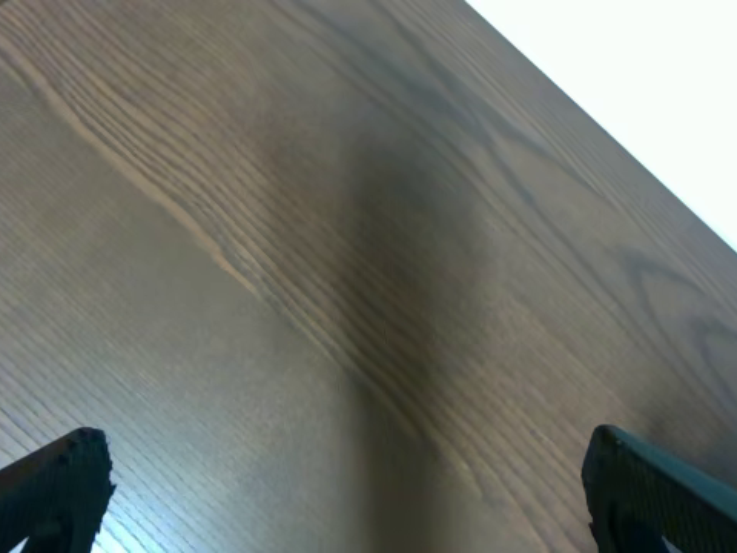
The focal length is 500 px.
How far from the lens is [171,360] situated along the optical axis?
0.332 m

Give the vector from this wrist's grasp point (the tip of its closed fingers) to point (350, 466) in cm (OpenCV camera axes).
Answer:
(-0.6, 10.0, 25.6)

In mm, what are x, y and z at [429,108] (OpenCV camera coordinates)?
(53, -149, 446)

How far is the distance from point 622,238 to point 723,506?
45.4 centimetres

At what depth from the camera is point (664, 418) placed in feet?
1.441

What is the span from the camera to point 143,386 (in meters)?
0.323

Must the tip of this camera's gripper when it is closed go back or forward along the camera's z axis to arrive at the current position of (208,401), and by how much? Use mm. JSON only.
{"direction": "forward", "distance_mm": 238}

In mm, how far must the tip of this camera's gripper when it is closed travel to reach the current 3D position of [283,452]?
265

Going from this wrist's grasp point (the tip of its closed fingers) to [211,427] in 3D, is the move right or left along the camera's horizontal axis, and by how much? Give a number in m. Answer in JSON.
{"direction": "left", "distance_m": 0.099}

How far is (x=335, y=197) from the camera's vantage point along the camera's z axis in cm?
39.8

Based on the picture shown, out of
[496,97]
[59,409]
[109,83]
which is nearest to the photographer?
[59,409]

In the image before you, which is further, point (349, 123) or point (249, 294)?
point (349, 123)

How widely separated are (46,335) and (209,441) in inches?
5.03

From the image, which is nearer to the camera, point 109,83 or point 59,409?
point 59,409

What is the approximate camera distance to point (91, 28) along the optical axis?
37.2 cm

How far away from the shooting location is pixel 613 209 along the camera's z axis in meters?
0.479

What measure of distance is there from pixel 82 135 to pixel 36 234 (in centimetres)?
8.0

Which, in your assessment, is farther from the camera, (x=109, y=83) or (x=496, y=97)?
(x=496, y=97)

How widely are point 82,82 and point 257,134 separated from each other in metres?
0.135

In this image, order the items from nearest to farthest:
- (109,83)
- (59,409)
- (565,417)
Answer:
(59,409), (109,83), (565,417)

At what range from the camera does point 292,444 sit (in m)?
0.343

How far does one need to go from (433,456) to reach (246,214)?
22.8cm

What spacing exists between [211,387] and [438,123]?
292 mm

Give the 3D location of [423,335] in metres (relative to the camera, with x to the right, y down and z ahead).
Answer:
(0.042, 0.046, 0.392)

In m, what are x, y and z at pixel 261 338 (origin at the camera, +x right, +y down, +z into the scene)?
(-0.077, 0.045, 0.354)

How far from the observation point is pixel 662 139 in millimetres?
477

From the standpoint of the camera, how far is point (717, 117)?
43.3 cm
